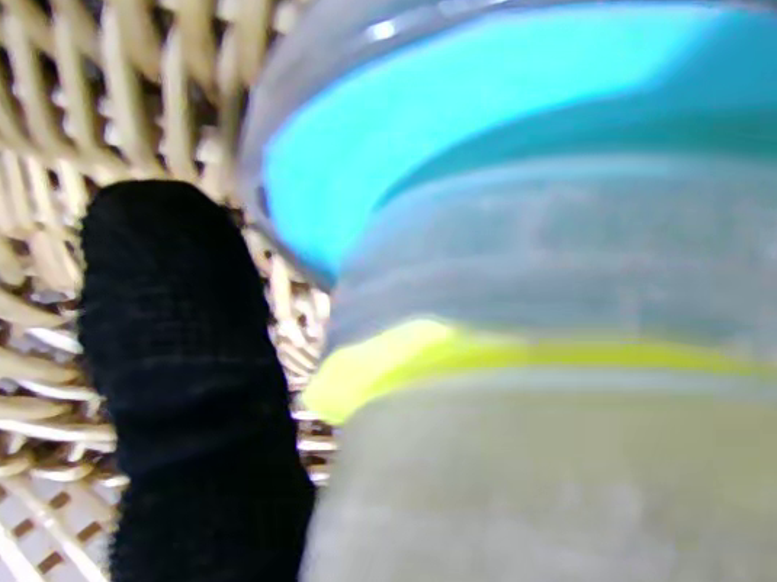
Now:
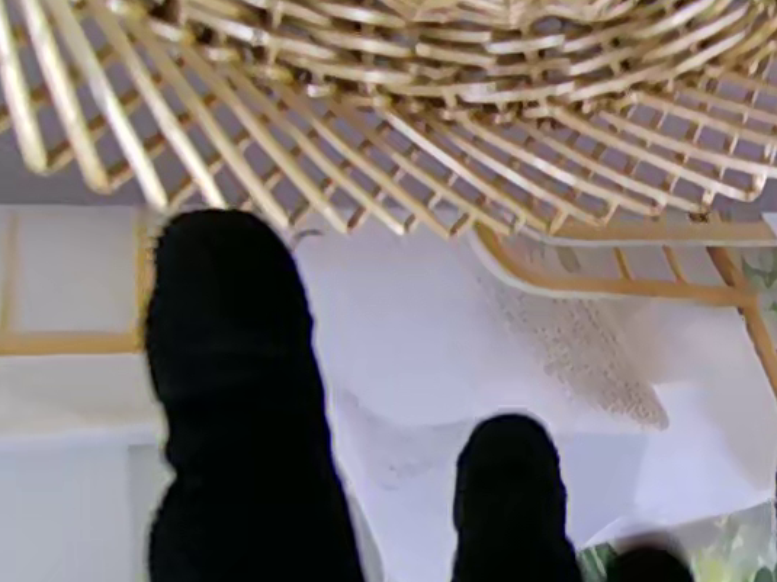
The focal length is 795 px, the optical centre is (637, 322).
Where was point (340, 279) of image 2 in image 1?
hidden
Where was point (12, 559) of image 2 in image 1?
out of view
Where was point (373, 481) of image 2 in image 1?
out of view
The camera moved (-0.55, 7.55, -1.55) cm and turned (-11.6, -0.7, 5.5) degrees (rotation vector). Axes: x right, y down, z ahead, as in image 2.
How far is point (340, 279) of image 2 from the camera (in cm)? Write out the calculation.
Match in image 1: hidden, so can't triangulate
Depth by eye ≈ 43.5 cm
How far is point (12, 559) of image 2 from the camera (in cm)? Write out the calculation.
Match in image 1: out of view, so can't triangulate
Depth by eye ≈ 33.7 cm
